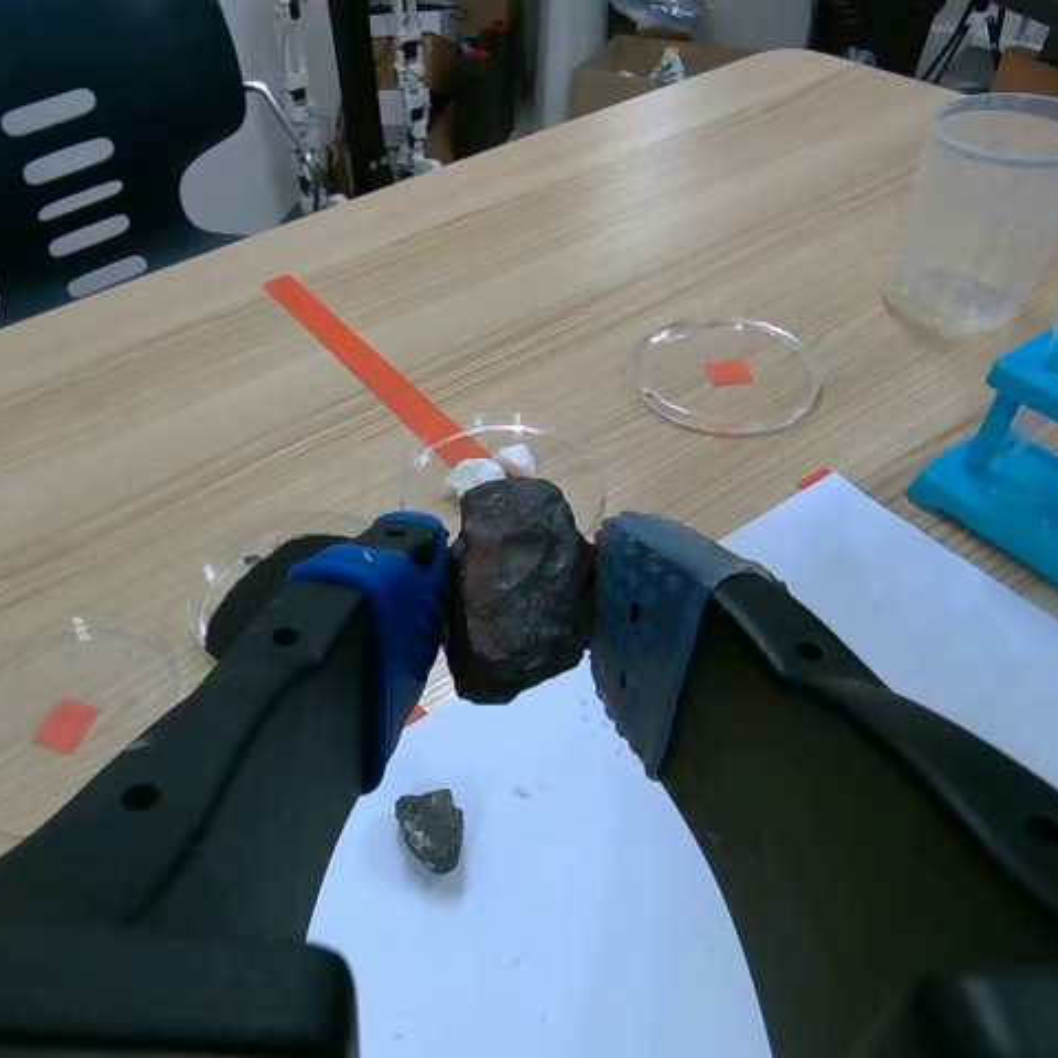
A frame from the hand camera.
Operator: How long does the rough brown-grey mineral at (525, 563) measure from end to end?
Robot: 33 millimeters.
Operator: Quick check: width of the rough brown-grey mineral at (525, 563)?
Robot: 22 millimeters.
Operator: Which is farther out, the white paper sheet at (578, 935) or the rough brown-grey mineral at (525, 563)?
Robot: The white paper sheet.
